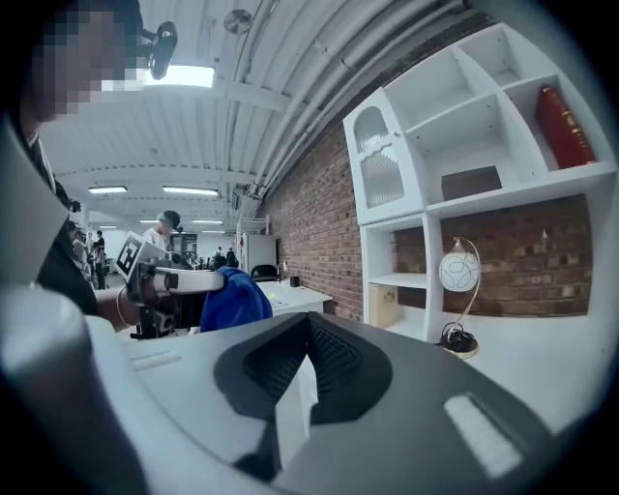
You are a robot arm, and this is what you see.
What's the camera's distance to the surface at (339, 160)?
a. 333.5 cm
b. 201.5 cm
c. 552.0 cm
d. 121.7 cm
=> d
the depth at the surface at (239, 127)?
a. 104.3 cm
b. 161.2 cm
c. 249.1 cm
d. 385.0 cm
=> b
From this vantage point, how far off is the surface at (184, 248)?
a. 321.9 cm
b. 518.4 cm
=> a
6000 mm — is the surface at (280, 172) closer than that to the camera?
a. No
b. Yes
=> b
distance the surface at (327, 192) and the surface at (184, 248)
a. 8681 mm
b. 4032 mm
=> b
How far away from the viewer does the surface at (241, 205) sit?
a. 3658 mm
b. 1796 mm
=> a
